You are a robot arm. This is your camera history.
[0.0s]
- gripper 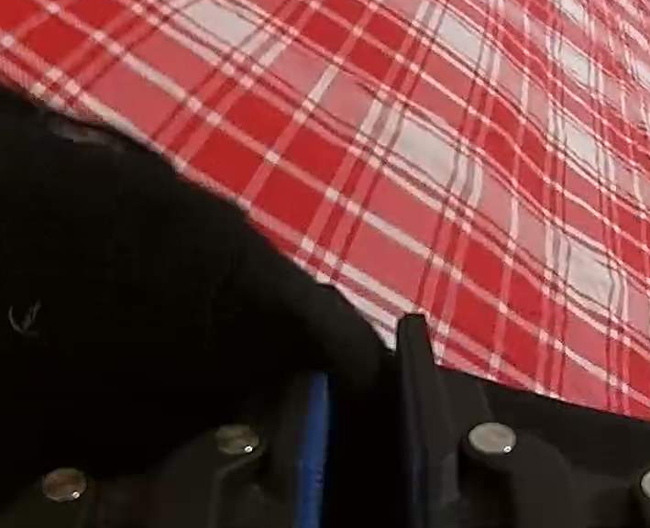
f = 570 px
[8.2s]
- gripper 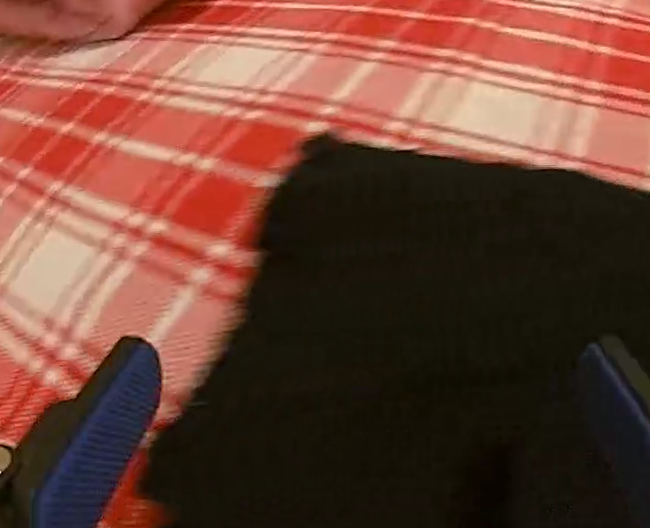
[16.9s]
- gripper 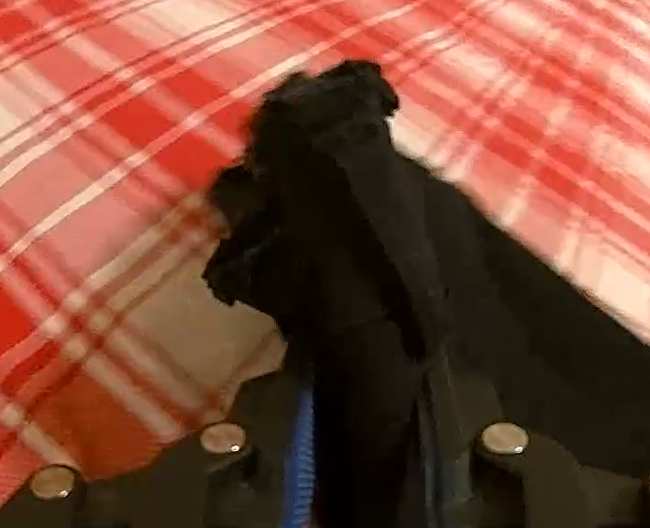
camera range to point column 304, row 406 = 9.1 cm.
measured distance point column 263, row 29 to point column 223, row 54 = 4.8 cm.
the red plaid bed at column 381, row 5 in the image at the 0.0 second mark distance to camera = 44.6 cm.
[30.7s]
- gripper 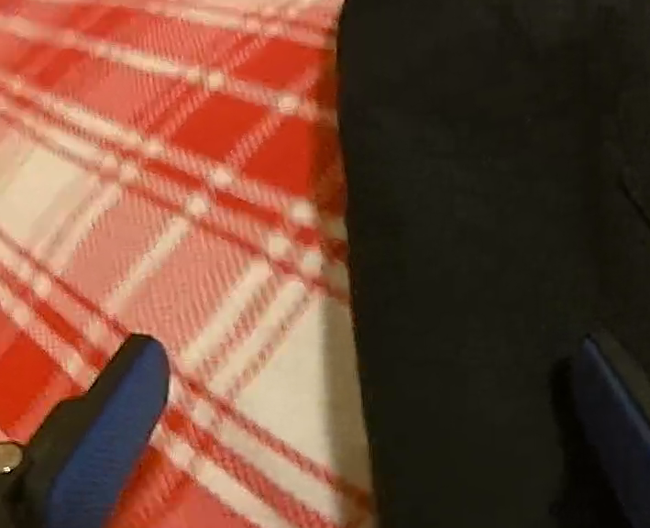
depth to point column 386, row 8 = 18.5 cm.
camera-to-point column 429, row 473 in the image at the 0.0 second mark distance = 7.7 cm.
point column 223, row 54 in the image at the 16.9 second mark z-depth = 32.4 cm.
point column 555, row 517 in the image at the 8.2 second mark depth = 12.1 cm.
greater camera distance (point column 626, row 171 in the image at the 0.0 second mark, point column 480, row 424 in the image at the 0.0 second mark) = Point column 626, row 171 in the image at the 0.0 second mark.
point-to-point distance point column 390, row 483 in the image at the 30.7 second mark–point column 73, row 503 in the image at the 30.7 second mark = 6.4 cm.
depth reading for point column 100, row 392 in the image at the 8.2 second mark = 9.5 cm.
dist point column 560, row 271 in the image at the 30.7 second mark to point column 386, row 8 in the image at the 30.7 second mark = 11.5 cm.
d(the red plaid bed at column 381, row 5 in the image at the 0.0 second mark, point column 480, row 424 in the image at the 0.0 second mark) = 43.8 cm.
